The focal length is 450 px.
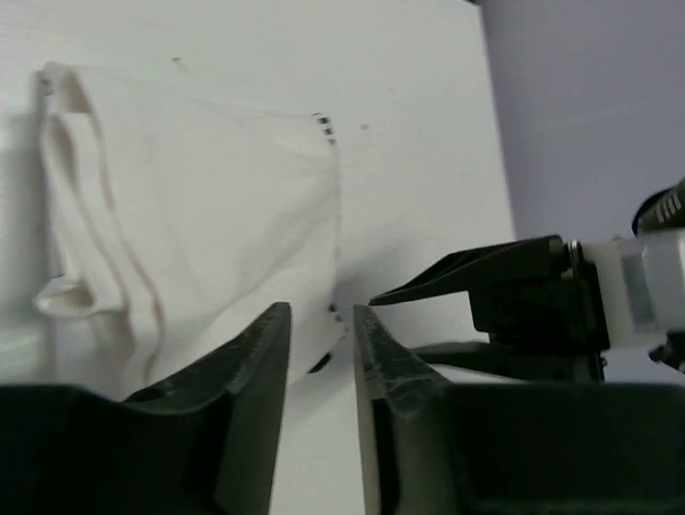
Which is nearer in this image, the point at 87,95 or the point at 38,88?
the point at 87,95

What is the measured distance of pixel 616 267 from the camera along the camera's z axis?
229 mm

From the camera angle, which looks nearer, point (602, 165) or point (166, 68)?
point (166, 68)

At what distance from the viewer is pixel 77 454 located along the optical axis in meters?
0.04

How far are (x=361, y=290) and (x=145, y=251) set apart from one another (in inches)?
9.66

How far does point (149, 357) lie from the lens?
0.22 metres

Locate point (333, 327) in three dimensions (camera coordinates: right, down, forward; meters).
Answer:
(-0.007, 0.058, 0.368)

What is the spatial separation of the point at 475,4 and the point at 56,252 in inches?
28.76

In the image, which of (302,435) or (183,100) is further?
(302,435)

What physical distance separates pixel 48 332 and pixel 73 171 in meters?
0.09

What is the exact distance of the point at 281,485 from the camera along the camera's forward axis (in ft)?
1.12

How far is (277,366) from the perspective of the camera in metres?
0.12

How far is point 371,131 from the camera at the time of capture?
0.46 m

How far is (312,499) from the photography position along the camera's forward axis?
1.200 ft

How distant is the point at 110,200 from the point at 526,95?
0.75 meters

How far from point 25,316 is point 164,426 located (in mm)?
221

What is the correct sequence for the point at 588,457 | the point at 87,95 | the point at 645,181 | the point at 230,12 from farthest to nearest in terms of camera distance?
1. the point at 645,181
2. the point at 230,12
3. the point at 87,95
4. the point at 588,457

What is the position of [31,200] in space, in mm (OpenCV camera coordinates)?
(-158, -29, 224)

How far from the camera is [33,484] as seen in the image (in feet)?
0.11

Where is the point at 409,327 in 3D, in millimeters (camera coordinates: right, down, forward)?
(75, 78, 498)

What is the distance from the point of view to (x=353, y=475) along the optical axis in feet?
1.34

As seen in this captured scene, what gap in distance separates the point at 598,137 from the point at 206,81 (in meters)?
0.66

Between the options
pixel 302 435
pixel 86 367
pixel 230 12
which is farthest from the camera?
pixel 302 435
